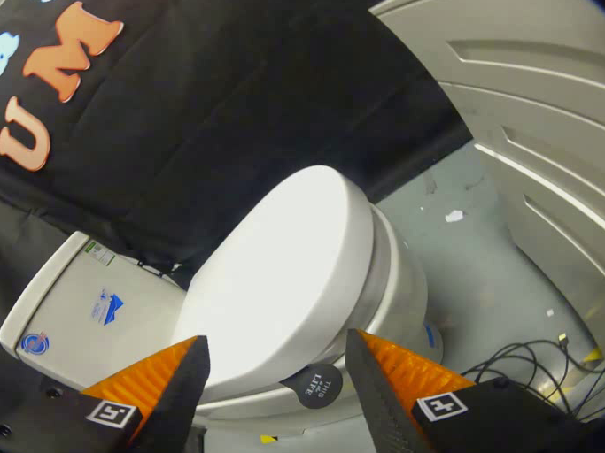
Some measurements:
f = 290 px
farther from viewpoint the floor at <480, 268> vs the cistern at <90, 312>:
the floor
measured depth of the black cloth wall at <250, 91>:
86.9cm
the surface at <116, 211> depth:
120.0cm
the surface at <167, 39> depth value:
68.4cm
